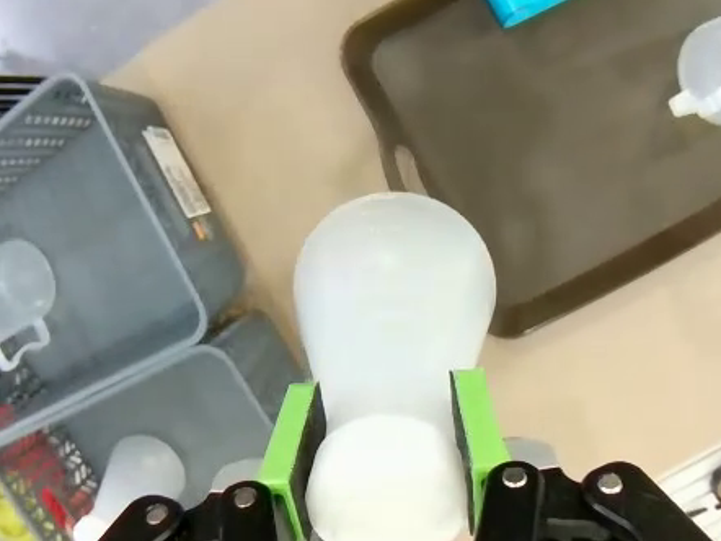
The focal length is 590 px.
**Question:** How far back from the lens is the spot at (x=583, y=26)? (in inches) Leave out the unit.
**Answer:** 17.1

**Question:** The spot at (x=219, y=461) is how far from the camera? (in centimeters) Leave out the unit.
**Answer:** 56.8

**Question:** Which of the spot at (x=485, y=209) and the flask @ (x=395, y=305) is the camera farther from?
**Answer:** spot at (x=485, y=209)

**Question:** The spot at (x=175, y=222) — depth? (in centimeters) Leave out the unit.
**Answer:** 42.4

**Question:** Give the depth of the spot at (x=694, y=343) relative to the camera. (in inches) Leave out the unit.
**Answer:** 19.2

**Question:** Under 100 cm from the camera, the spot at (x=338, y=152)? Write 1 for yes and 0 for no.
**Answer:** 1

